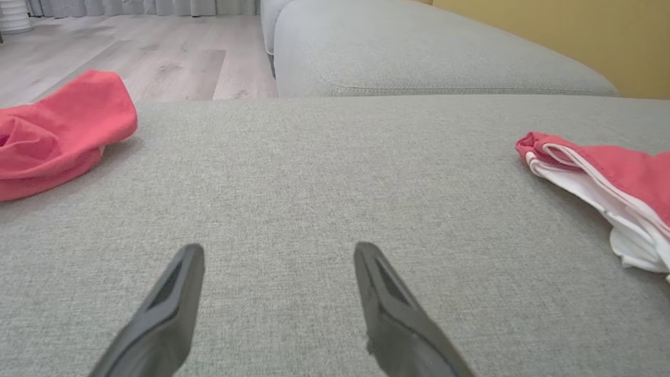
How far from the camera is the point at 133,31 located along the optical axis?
2722 mm

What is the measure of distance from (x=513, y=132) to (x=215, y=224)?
0.886 ft

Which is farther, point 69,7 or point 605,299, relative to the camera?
point 69,7

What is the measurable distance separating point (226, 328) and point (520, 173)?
0.23 meters

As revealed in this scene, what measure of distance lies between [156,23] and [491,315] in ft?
11.32

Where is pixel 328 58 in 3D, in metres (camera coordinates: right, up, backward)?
(-0.015, 0.241, -0.746)

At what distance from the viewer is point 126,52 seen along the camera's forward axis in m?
2.17

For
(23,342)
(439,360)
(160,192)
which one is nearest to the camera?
(439,360)

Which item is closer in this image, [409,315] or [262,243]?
[409,315]

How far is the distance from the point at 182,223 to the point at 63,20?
3.87 meters

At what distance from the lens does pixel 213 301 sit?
17.4 centimetres

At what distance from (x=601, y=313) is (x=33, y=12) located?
434.6 centimetres

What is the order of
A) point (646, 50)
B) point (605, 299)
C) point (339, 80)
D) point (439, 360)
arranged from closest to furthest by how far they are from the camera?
point (439, 360)
point (605, 299)
point (339, 80)
point (646, 50)

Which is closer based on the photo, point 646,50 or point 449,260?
point 449,260

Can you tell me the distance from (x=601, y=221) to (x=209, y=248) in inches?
9.29

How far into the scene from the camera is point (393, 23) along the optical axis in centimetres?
97.1

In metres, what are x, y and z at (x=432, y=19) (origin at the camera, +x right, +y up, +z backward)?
(0.240, 0.423, -1.047)

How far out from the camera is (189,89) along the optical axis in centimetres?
163.8

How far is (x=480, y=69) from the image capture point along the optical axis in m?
0.71

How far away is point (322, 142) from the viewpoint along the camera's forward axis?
31.9 centimetres

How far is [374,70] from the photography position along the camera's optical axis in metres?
0.68

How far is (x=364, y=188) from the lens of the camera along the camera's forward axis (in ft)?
0.86

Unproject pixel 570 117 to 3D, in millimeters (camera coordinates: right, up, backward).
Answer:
(224, 67, -408)
